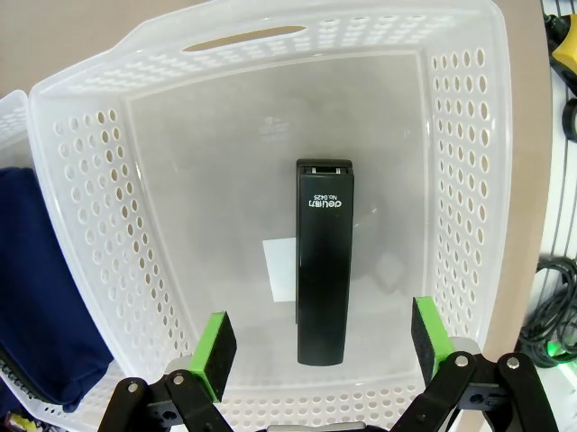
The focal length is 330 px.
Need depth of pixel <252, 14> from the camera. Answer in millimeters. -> 104
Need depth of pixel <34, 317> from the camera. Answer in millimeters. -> 195
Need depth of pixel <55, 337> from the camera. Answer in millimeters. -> 209
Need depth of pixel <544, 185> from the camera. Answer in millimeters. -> 187
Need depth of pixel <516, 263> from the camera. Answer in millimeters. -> 213
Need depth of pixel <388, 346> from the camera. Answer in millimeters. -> 243
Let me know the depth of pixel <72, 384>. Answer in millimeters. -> 214
